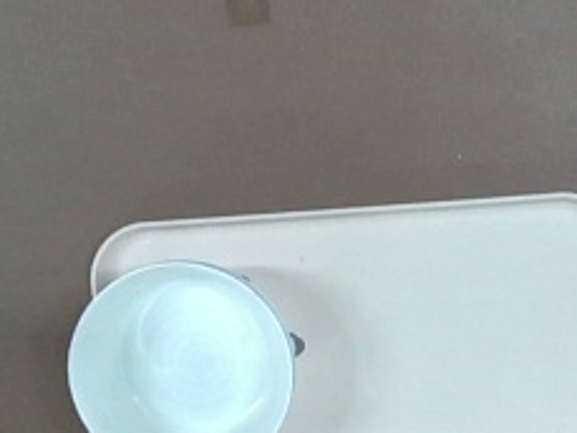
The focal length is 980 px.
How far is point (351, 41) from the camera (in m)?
0.55
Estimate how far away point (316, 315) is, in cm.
57.4
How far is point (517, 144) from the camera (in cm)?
56.3
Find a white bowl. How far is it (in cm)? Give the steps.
Position in the image: (177, 351)
Edge pixels: (69, 371), (293, 371)
Span in the image = 293 - 69 = 224 px
Actual span ≈ 11.9 cm
Distance = focal length * actual span / span in the image = 980 * 11.9 / 224 = 52.1 cm
